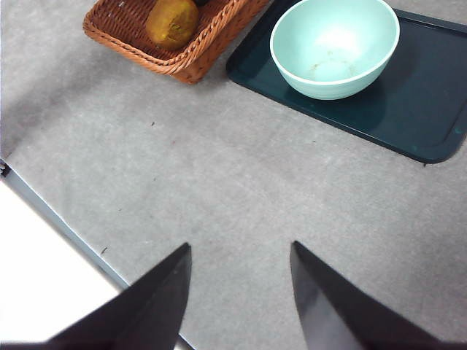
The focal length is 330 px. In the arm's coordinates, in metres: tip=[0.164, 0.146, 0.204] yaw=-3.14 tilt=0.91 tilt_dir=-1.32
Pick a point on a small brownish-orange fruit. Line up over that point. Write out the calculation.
Small brownish-orange fruit: at (173, 20)
Spot straight below the gripper: (303, 309)
Gap right in the image ≈ -0.122 m
Gap up in the image ≈ 0.325 m
Image right, in the arm's axes = (cos(yaw), sin(yaw)) = (cos(-3.14), sin(-3.14)) = (-1.000, -0.002)
Image up, in the arm's axes = (-sin(yaw), cos(yaw)) = (0.002, -1.000)
Move = gap right * image right + gap up * image up = -0.122 * (-1.000, -0.002) + 0.325 * (0.002, -1.000) = (0.123, -0.325) m
Target = tip + move = (0.164, 0.146) + (0.123, -0.325) = (0.287, -0.179) m
Distance to move = sqrt(0.123^2 + (-0.325)^2) = 0.347 m
Lined up already (within 0.02 m)? 0.347 >= 0.02, so no
